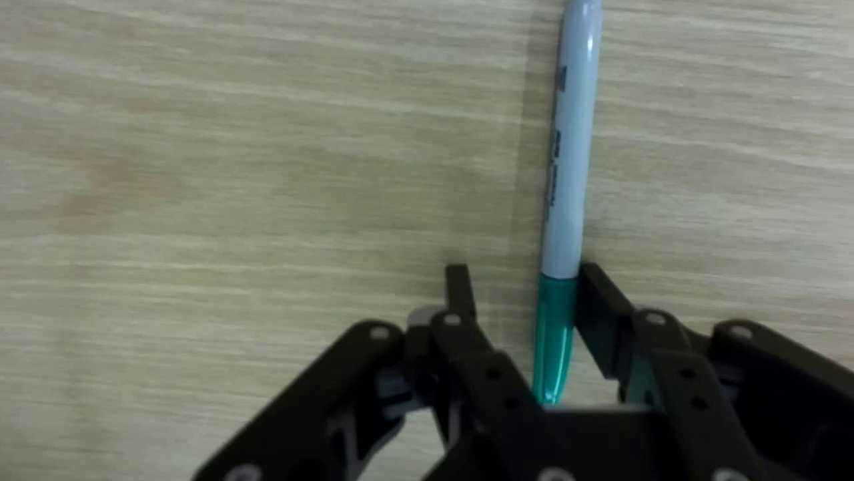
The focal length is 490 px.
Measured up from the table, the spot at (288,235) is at 0 millimetres.
